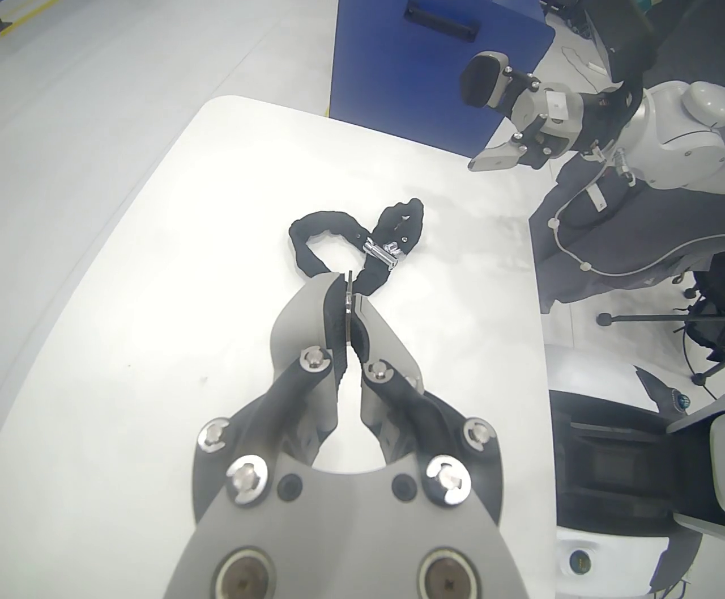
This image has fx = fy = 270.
Q1. camera to the metal cylinder at (383, 252) distance pls
Tell me briefly.
A1. Around 14.0 inches.

Q2. Find the depth of pixel (141, 448). Tell me briefly.
A2. Depth: 9.8 inches.

Q3. Depth reading at pixel (477, 249)? Answer in a sentence.
A3. That's 16.5 inches.

Q4. From the camera, how far is pixel (218, 374)? Tell me briefly.
A4. About 11.4 inches.

Q5. What's the distance to pixel (75, 309) from the camera position? Tell me briefly.
A5. Maybe 11.3 inches.

Q6. Pick the farther one: pixel (208, 436) or pixel (576, 21). Answer in a sentence.
A6. Pixel (576, 21) is further away.

